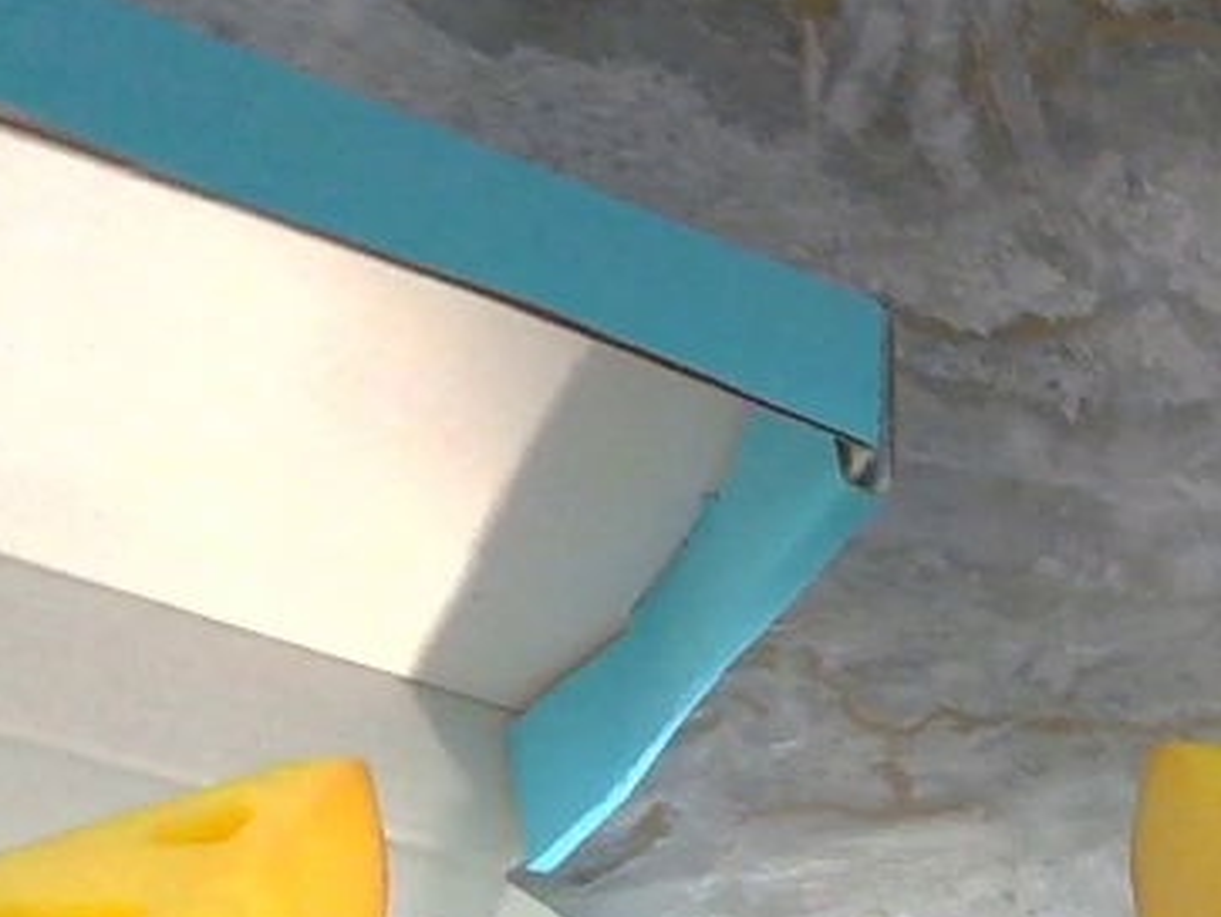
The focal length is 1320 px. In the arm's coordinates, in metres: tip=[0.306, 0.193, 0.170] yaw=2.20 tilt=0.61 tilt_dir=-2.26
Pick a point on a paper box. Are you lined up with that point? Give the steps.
Paper box: at (160, 419)
Where the gripper would land if lowered vertically: (902, 630)
Offset right in the picture: about -0.111 m
Offset up in the picture: about 0.038 m
Picture right, in the arm's axes = (cos(yaw), sin(yaw)) = (cos(2.20), sin(2.20)) = (-0.589, 0.808)
Picture up, in the arm's axes = (-sin(yaw), cos(yaw)) = (-0.808, -0.589)
Move = offset right * picture right + offset up * picture up = -0.111 * (-0.589, 0.808) + 0.038 * (-0.808, -0.589) = (0.035, -0.112) m
Goal = tip + move = (0.306, 0.193) + (0.035, -0.112) = (0.341, 0.081) m
Distance to move = sqrt(0.035^2 + (-0.112)^2) = 0.117 m
Lined up (within 0.02 m)? 0.117 >= 0.02, so no
